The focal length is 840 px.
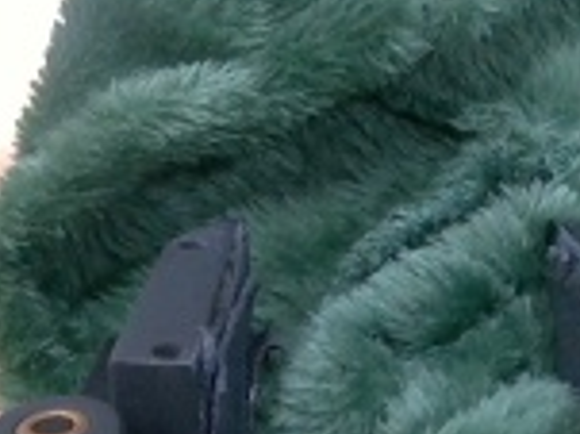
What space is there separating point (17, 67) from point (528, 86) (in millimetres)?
83

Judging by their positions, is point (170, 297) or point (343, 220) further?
point (343, 220)

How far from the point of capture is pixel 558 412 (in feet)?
0.277

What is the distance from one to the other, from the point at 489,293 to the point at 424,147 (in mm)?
23

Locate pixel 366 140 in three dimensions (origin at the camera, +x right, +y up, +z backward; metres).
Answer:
(0.010, 0.010, -0.109)

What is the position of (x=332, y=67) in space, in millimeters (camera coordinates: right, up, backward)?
(5, 18, -103)

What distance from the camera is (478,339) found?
0.098 meters

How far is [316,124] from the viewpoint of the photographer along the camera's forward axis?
0.350ft

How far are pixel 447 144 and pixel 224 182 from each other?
30 millimetres

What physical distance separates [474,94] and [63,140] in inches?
2.12

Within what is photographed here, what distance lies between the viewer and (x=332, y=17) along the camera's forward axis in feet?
0.340

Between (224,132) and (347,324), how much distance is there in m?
0.027

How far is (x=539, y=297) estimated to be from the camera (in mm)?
99

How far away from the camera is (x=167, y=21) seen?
4.14 inches

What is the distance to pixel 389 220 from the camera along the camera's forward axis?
105 millimetres

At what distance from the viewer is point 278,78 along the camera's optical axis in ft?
0.335

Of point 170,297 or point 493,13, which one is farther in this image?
point 493,13

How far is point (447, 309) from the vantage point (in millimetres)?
98

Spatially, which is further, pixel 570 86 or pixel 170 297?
pixel 570 86

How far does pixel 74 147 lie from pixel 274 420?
40 mm

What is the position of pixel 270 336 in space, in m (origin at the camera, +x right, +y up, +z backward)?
(-0.002, -0.014, -0.098)
